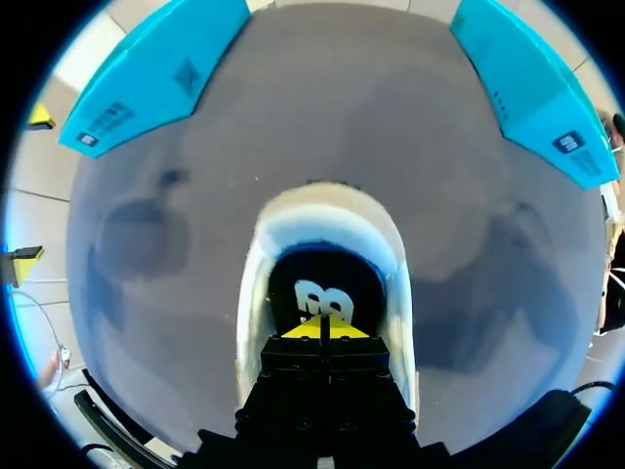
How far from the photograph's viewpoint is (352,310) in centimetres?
10.0

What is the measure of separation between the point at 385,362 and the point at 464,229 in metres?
0.159

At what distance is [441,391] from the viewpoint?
15.9 centimetres

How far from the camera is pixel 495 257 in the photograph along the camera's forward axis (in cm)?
16.4

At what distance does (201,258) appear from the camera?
0.177m

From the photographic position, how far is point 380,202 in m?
0.172

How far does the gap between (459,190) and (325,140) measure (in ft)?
0.460

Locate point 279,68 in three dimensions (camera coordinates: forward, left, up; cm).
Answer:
(18.4, 5.7, 21.2)

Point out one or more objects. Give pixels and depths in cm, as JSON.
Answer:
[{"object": "dark insole", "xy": [318, 287], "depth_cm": 9.3}]

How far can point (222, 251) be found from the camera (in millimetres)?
176

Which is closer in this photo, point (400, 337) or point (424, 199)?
point (400, 337)

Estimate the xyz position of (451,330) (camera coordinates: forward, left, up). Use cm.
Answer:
(16.3, -12.5, -9.0)

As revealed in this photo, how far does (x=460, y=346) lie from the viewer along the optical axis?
162 mm

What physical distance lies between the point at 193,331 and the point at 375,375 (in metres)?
0.201

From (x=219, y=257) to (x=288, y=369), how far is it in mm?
142

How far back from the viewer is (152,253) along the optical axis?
0.592 feet

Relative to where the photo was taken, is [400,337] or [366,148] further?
[366,148]

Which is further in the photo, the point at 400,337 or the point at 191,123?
the point at 191,123
